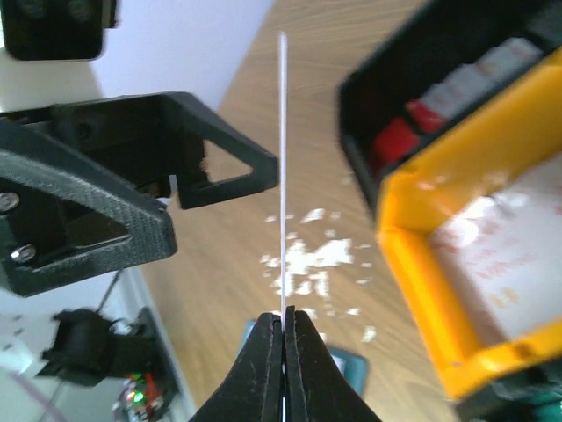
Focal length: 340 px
Q1. the camera and the surface at (277, 92) more than 100 centimeters apart? True or false?
A1. false

Q2. The surface at (321, 133) is how far from the camera?
A2. Depth: 42.2 centimeters.

Q3. Give the range difference of the surface at (300, 198) relative to the surface at (320, 282).
A3. It's 6.8 centimeters deeper.

Q4. Who is nearer to the camera, the surface at (226, 207) or the surface at (57, 98)?
A4. Looks like the surface at (57, 98).

